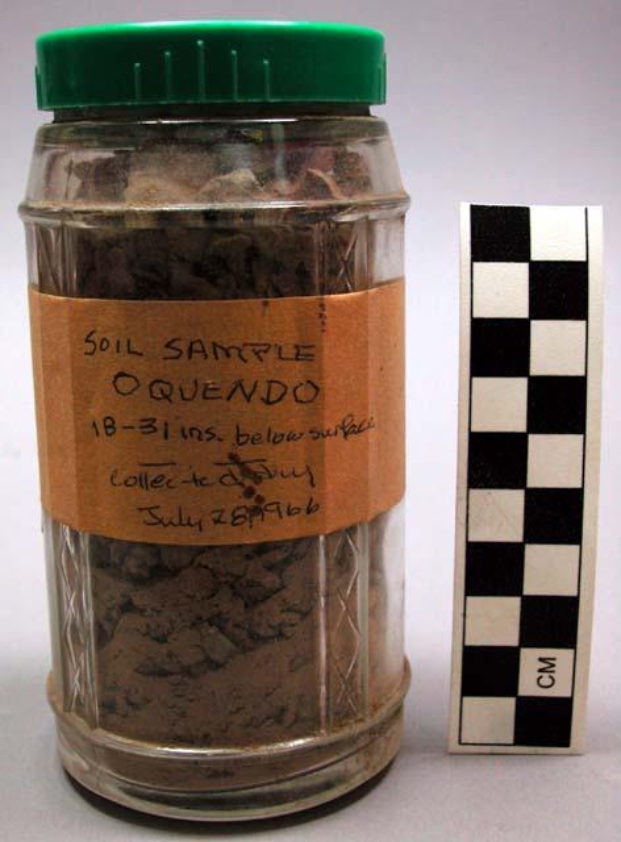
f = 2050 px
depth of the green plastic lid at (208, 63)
34.8cm
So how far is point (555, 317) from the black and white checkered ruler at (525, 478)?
3.2cm
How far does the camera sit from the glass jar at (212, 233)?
35.3cm
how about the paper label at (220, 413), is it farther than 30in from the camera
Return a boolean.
false
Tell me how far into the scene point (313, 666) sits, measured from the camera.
37.8cm
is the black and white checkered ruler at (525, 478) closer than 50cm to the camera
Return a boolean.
true
